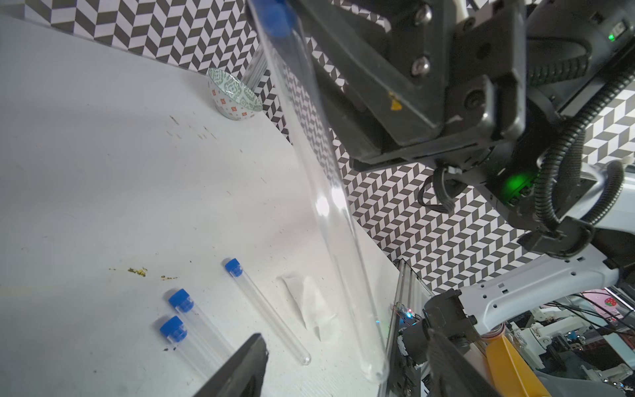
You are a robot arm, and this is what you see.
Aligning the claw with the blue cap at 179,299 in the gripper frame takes 0.158 m to the left and 0.091 m down.
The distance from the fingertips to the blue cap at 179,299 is 0.208 m.
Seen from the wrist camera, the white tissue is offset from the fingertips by 0.023 m to the left.
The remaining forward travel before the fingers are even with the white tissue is 0.178 m.
